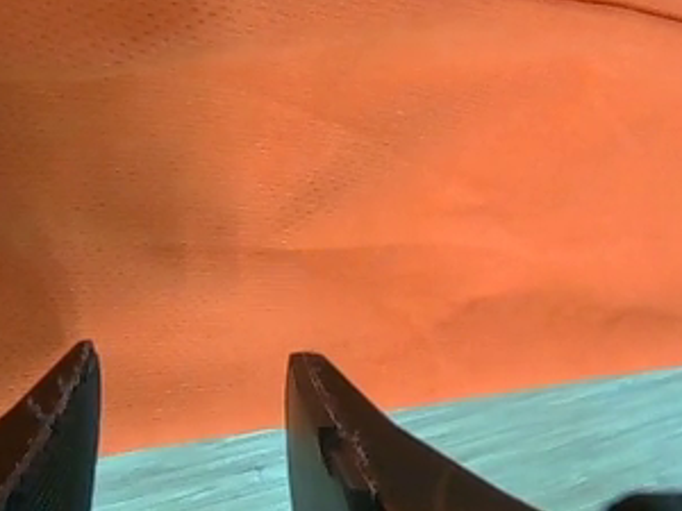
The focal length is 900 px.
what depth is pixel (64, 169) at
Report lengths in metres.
0.139 metres
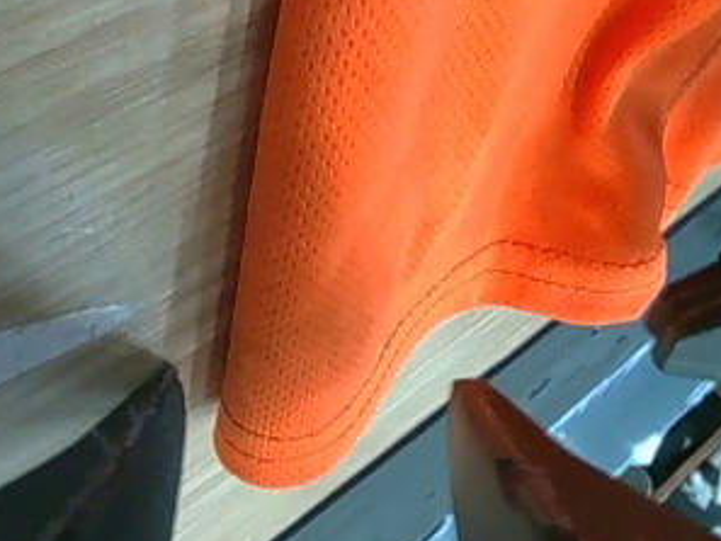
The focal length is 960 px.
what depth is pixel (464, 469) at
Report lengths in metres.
0.128 metres
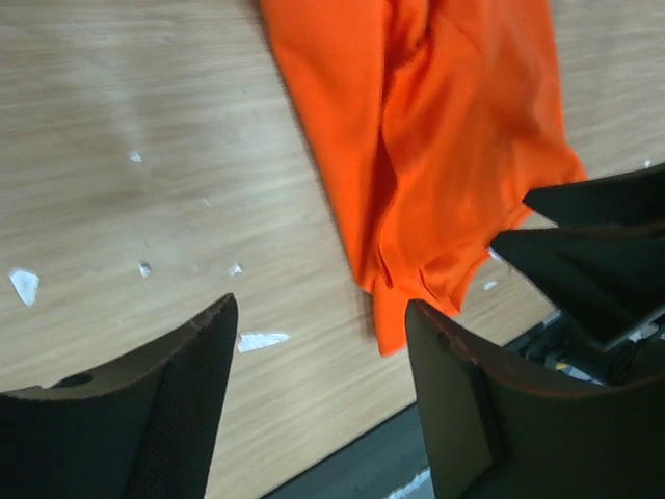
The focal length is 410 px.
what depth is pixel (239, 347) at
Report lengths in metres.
0.245 metres
